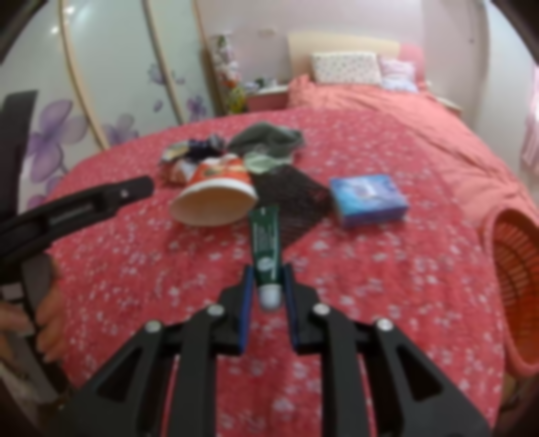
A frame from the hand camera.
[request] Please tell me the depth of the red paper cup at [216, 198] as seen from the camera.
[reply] 17.3 cm
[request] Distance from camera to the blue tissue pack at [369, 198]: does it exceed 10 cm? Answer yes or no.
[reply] yes
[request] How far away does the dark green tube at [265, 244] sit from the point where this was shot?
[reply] 11.4 cm
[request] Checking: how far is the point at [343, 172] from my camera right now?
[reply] 23.3 cm
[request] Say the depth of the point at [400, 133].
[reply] 29.7 cm
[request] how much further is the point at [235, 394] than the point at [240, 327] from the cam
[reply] 2.8 cm
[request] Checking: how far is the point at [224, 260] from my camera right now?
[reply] 17.2 cm
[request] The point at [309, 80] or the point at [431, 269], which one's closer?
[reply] the point at [431, 269]
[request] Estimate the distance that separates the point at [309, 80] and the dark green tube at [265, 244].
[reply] 198.7 cm
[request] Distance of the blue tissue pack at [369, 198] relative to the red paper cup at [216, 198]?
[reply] 13.5 cm
